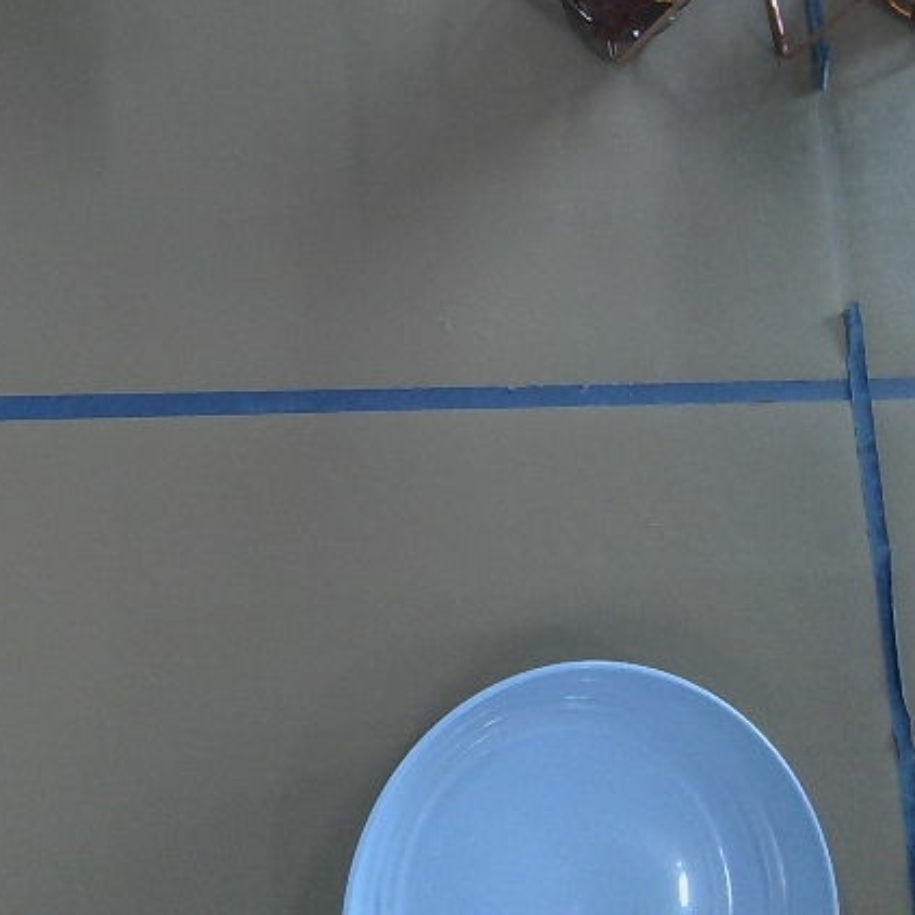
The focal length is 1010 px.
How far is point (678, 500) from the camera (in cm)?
42.6
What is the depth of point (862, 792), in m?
0.42
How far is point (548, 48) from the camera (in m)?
0.44
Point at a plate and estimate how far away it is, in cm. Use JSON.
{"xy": [587, 786], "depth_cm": 40.0}
